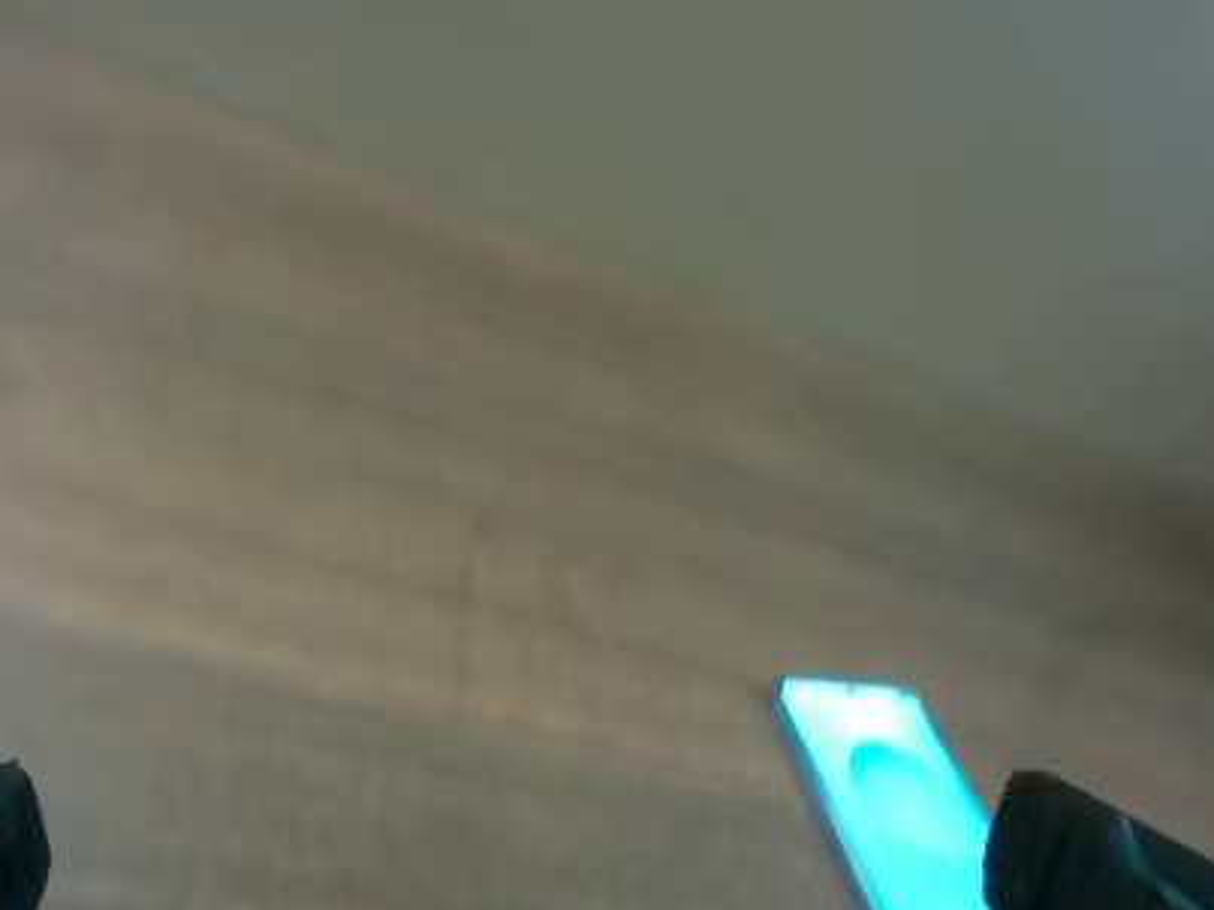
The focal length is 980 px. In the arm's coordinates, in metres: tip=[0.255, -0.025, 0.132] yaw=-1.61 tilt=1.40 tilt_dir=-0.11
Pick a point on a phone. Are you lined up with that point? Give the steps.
Phone: pixel (908, 848)
Going straight down, the gripper lands: below the image
Error right in the image ≈ 0.195 m
Error up in the image ≈ 0.129 m
Image right, in the arm's axes = (cos(yaw), sin(yaw)) = (cos(-1.61), sin(-1.61)) = (-0.039, -0.999)
Image up, in the arm's axes = (-sin(yaw), cos(yaw)) = (0.999, -0.039)
Move = error right × image right + error up × image up = 0.195 × (-0.039, -0.999) + 0.129 × (0.999, -0.039) = (0.121, -0.200) m
New position = tip + move = (0.255, -0.025) + (0.121, -0.200) = (0.376, -0.225) m
Distance to move = √(0.121² + (-0.200)²) = 0.234 m
Lined up (within 0.02 m)? 0.234 ≥ 0.02, so no
